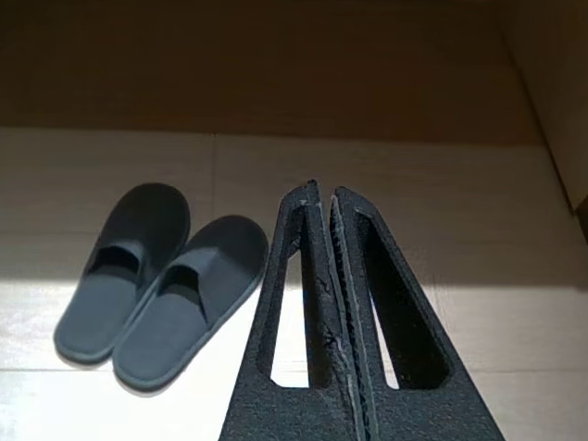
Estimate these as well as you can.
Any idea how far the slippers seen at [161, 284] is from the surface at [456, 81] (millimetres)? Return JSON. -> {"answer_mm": 651}
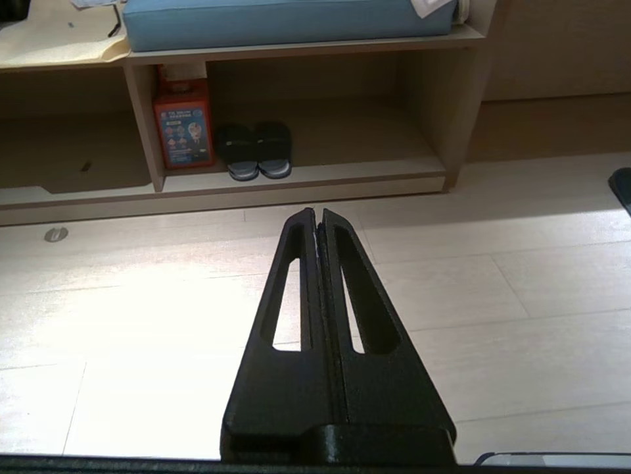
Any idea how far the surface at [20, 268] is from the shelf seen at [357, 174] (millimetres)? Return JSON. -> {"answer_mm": 897}
